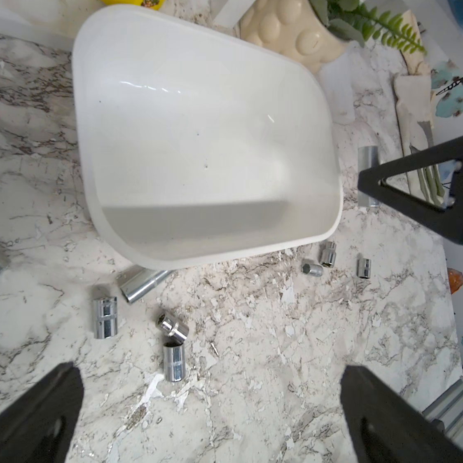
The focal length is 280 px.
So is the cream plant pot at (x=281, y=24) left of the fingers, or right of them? right
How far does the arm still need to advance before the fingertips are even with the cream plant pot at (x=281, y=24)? about 9.6 in
